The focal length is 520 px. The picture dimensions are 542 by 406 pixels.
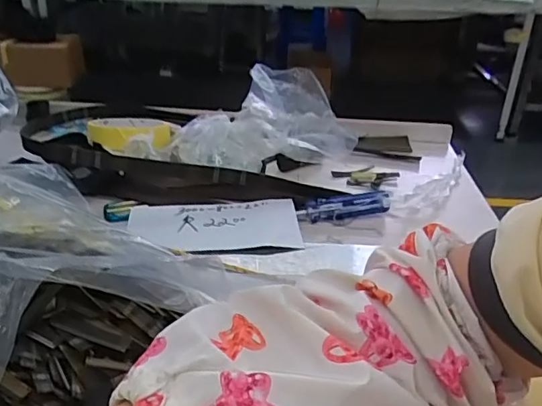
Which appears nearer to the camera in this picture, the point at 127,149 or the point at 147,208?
the point at 147,208

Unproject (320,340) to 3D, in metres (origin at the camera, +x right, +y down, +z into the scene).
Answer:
(0.023, 0.064, 0.244)

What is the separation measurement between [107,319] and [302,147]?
284 mm

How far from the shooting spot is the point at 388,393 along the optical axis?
0.24 metres

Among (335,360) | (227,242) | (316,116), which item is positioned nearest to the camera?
(335,360)

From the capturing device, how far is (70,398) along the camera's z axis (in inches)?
11.58

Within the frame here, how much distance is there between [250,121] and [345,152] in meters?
0.13

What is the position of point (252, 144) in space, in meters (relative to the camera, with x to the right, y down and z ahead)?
(-0.020, -0.064, 0.571)

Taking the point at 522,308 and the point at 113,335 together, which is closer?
the point at 522,308

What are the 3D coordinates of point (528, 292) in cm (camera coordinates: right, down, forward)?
(12.1, 4.2, 24.6)

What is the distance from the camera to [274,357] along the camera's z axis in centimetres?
24.3

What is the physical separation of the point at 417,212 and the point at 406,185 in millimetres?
56

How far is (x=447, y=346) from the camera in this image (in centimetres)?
26.8

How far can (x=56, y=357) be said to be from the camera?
31.9cm

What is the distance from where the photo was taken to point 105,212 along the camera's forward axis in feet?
1.66

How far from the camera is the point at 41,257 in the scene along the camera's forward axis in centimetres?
29.4

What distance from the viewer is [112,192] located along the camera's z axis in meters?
0.53

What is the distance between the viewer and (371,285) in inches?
11.26

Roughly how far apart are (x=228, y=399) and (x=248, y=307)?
0.203 feet

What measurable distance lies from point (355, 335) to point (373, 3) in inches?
94.35

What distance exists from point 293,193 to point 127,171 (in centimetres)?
16.8

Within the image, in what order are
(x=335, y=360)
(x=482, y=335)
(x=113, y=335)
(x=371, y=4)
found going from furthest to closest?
(x=371, y=4), (x=113, y=335), (x=482, y=335), (x=335, y=360)

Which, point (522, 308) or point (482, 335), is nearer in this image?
point (522, 308)
